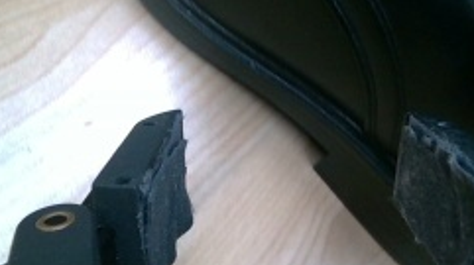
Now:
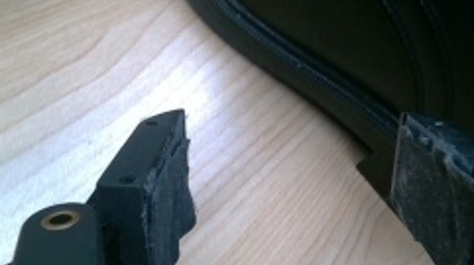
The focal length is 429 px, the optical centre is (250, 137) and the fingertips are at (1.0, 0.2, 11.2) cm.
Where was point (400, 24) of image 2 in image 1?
[351, 26]
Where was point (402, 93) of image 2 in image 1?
[354, 95]
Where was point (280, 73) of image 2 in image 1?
[234, 72]
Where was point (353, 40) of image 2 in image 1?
[305, 41]
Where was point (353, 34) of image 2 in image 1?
[305, 35]
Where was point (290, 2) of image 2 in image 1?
[241, 0]
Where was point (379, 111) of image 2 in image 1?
[333, 113]
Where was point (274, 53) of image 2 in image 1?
[227, 52]
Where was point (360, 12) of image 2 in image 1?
[312, 13]
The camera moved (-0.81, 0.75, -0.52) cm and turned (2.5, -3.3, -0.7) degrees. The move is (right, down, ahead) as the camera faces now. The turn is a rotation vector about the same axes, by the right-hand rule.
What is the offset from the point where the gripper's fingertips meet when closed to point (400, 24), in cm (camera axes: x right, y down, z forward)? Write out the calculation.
Same point in image 1: (351, 26)
Lens distortion: small
With the camera's turn undone = (351, 26) rotated by (-2.5, 3.3, 0.7) degrees = (378, 46)
Disparity in x = 378 - 400 = -22 px
Pixels from centre = 378 - 250 = 128 px
Depth = (focal length · move right - pixels from centre · move ahead) / disparity = (429 · (-0.81) - 128 · (-0.52)) / (-22) = (-347.49 - (-66.56)) / (-22) = -280.93 / (-22) = 12.8 cm
Right of the camera = (x - centre x) · depth / focal length = (400 - 250) · 12.8 / 429 = 4.5 cm
Down from the camera = (y - centre y) · depth / focal length = (24 - 137) · 12.8 / 429 = -3.4 cm
From the fingertips = (right, down, depth) - fingertips = (4.5, -3.4, 12.8) - (1.0, 0.2, 11.2) = (3.5, -3.6, 1.6) cm
Is that point where the fingertips would close? no
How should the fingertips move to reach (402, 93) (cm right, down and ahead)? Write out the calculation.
Same point in image 1: (354, 95)
Lens distortion: small
With the camera's turn undone = (354, 95) rotated by (-2.5, 3.3, 0.7) degrees = (381, 115)
Disparity in y = 115 - 93 = 22 px
Pixels from centre = 115 - 137 = -22 px
Depth = (focal length · move down - pixels from centre · move ahead) / disparity = (429 · 0.75 - (-22) · (-0.52)) / 22 = (321.75 - 11.44) / 22 = 310.31 / 22 = 14.1 cm
Right of the camera = (x - centre x) · depth / focal length = (402 - 250) · 14.1 / 429 = 5.0 cm
Down from the camera = (y - centre y) · depth / focal length = (93 - 137) · 14.1 / 429 = -1.4 cm
From the fingertips = (right, down, depth) - fingertips = (5.0, -1.4, 14.1) - (1.0, 0.2, 11.2) = (4.0, -1.6, 2.9) cm
Is that point where the fingertips would close? no
